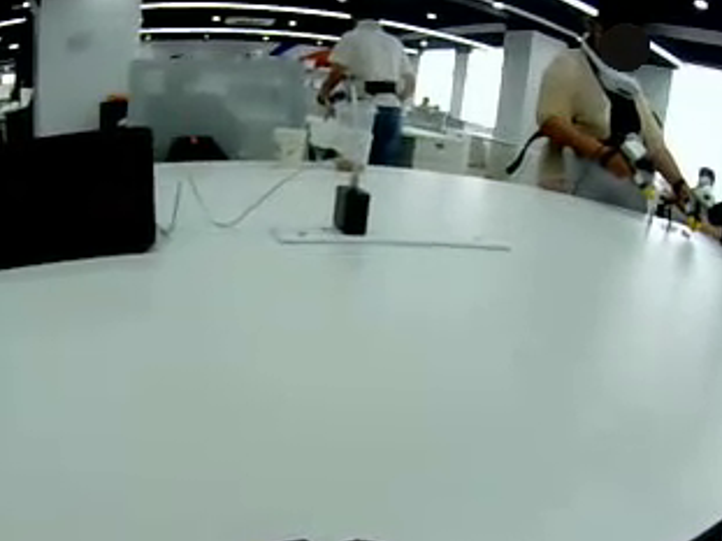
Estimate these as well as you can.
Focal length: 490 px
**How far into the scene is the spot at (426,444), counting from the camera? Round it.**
It's 0.25 m away.

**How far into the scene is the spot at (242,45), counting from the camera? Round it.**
It's 5.64 m away.

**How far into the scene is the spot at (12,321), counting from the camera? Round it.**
It's 0.32 m away.

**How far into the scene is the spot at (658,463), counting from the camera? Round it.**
It's 0.26 m away.

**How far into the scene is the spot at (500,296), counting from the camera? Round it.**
It's 0.48 m away.

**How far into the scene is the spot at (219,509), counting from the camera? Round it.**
It's 0.19 m away.

